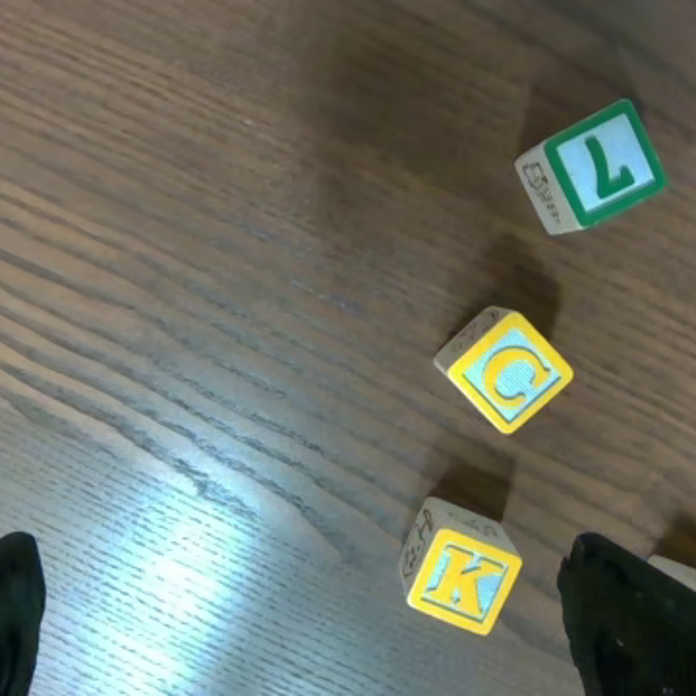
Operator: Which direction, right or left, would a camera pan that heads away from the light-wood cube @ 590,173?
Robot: Left.
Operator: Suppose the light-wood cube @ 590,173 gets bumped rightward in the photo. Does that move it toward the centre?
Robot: No.
